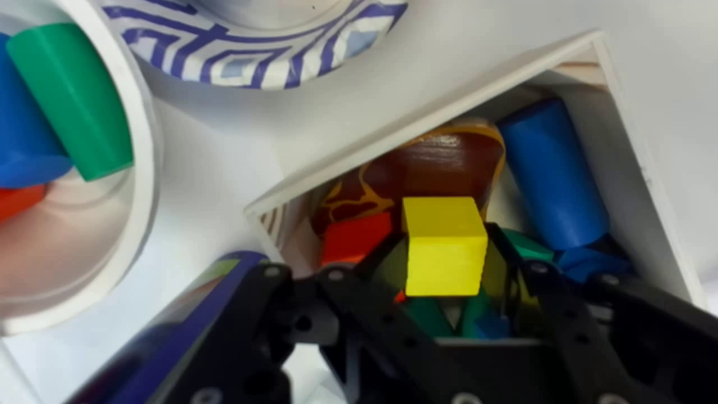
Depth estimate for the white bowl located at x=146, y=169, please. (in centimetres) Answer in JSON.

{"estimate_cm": 14.7}

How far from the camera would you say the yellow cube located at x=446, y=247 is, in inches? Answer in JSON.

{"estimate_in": 5.9}

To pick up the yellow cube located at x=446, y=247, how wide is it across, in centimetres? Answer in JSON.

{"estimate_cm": 2.9}

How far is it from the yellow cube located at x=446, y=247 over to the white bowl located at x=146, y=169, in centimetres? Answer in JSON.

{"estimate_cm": 11.1}

